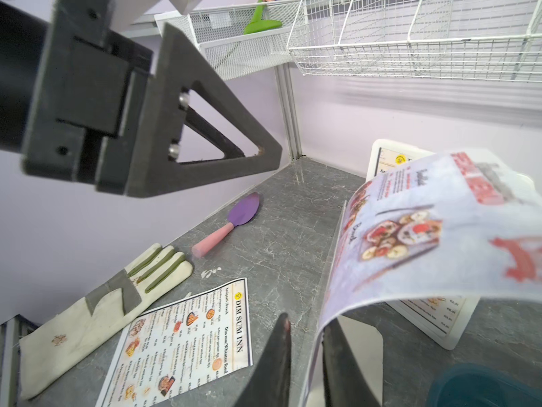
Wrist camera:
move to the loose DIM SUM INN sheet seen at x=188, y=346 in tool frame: 176 mm left / 250 mm down / 149 mm forward
